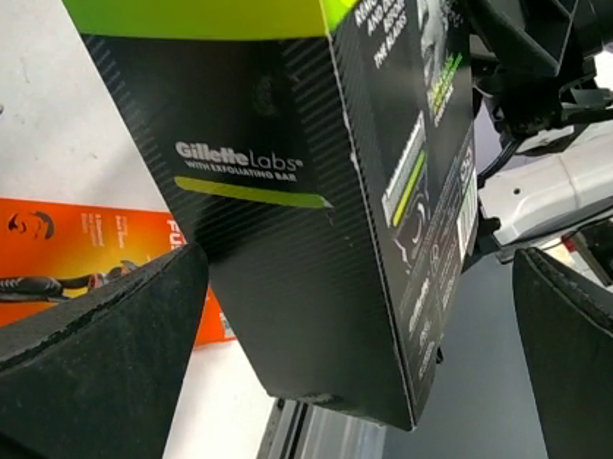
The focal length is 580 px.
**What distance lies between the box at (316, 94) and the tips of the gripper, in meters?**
0.059 m

